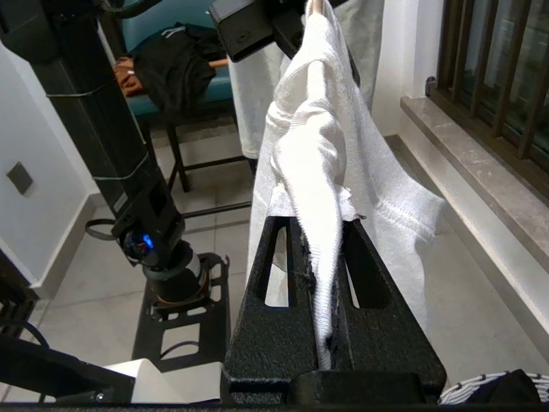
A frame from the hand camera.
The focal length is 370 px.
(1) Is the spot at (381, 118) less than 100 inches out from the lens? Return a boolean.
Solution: true
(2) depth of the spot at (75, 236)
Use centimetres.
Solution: approx. 151.7 centimetres
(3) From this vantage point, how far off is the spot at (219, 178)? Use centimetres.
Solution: approx. 180.7 centimetres
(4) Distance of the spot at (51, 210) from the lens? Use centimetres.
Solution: approx. 141.8 centimetres
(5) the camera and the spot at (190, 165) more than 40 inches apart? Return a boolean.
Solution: true
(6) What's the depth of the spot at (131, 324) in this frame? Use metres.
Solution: approx. 1.180 metres
